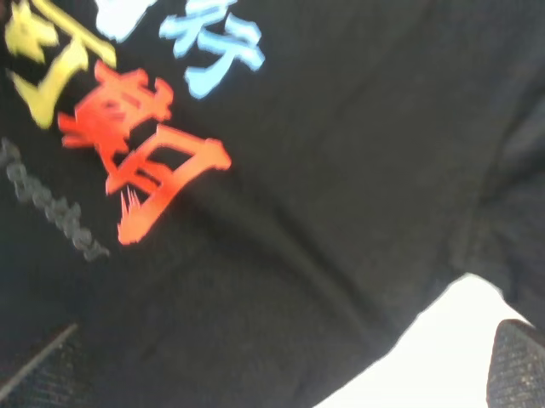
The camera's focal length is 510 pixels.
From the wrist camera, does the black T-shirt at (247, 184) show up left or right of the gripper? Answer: In this image, the black T-shirt sits on the gripper's left.
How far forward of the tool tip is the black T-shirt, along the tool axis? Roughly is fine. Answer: Along the tool axis, the black T-shirt sits beyond the tool tip by 10 centimeters.
